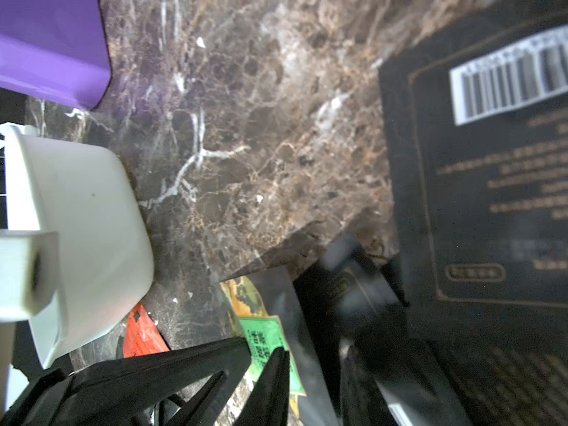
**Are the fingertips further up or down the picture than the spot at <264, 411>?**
Up.

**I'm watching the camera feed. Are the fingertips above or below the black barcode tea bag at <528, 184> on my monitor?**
Below.

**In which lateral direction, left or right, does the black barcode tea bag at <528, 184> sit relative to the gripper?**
Right.

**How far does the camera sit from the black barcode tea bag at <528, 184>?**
67 mm.

